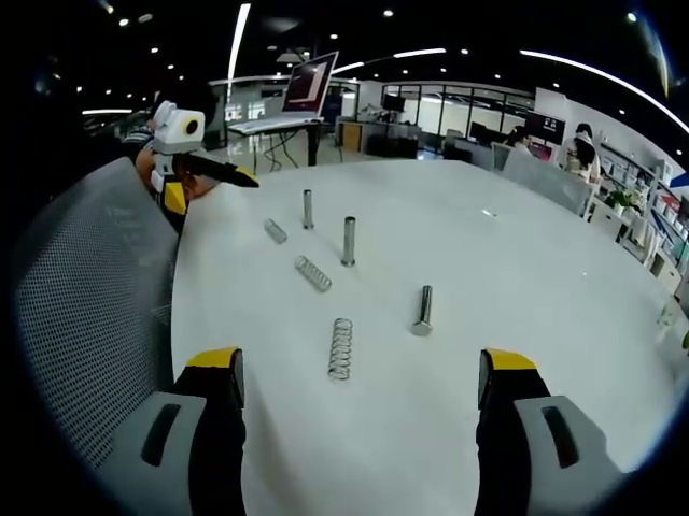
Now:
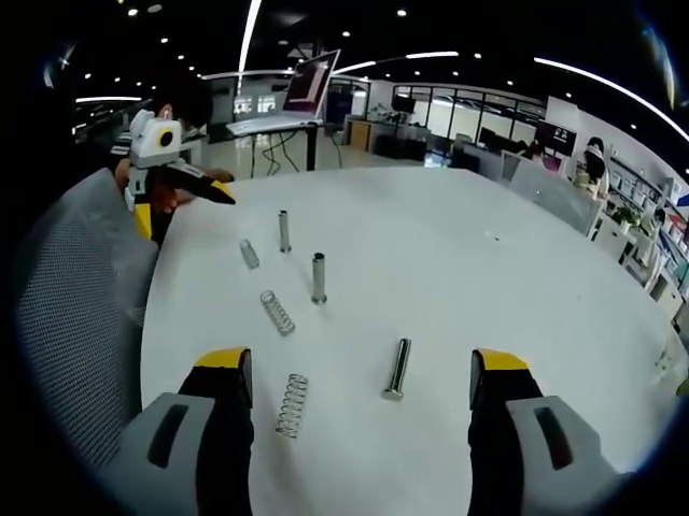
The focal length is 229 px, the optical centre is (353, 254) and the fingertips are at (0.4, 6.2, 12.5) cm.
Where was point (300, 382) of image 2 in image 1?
[346, 324]
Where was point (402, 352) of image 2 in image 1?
[426, 294]
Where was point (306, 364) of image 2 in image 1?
[346, 312]
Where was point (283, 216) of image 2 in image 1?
[307, 195]
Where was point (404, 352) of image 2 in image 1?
[427, 294]
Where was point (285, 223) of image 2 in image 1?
[309, 201]
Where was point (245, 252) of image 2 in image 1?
[271, 229]
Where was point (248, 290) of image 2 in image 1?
[278, 262]
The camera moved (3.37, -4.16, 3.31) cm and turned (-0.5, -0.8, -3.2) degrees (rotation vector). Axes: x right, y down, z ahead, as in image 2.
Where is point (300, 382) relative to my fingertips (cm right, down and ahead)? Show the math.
Same point in image 1: (346, 324)
Lens distortion: too large to triangulate
Depth by eye ≈ 16.0 cm
Right of the camera ≈ -4.2 cm
Down from the camera ≈ 10.3 cm
From the fingertips = (right, down, depth) - fingertips = (-4.2, 10.3, 16.0) - (0.4, 6.2, 12.5) = (-4.6, 4.1, 3.5) cm
Between the fingers? no
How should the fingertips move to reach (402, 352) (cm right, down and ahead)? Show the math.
Same point in image 1: (426, 294)
Lens distortion: too large to triangulate
Depth by eye ≈ 18.5 cm
Right of the camera ≈ 4.4 cm
Down from the camera ≈ 8.6 cm
From the fingertips = (right, down, depth) - fingertips = (4.4, 8.6, 18.5) - (0.4, 6.2, 12.5) = (4.0, 2.4, 6.0) cm
Between the fingers? no
